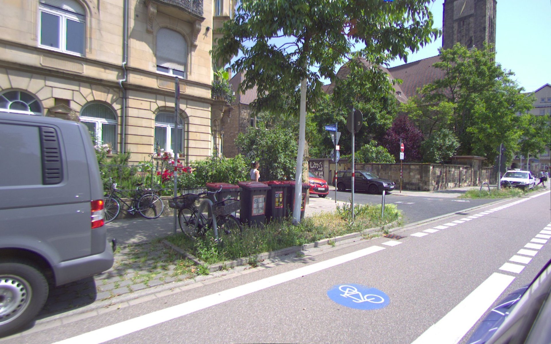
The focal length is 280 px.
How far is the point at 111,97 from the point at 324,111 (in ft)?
72.6

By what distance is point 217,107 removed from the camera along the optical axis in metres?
15.3

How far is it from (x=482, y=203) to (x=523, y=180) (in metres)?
12.0

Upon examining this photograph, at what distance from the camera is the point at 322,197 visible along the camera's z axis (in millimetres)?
14338

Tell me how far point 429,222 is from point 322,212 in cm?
317

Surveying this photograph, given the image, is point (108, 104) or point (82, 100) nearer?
point (82, 100)

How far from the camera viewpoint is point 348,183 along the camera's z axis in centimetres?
1966

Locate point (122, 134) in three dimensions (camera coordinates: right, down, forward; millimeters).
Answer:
(-6551, -1436, 12455)

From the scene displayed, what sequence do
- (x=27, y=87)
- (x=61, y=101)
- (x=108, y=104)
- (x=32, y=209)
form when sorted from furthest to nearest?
(x=108, y=104), (x=61, y=101), (x=27, y=87), (x=32, y=209)

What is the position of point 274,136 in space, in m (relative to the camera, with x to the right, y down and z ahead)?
(0.11, -1.13, 10.52)

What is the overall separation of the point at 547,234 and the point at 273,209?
655 centimetres

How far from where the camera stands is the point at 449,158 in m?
26.0

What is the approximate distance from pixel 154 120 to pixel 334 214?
970 centimetres

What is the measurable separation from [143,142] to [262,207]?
8755 mm

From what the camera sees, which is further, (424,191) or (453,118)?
(453,118)

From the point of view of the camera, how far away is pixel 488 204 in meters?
12.9

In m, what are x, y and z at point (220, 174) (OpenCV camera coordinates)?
(-1.64, 0.17, 9.16)

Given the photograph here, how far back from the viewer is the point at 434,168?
19.4 m

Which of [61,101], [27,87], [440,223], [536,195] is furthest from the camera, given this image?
[536,195]

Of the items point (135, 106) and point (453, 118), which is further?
point (453, 118)

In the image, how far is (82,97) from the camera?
11.5 meters

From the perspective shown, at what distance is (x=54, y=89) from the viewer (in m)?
10.9

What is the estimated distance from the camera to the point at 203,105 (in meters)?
14.8
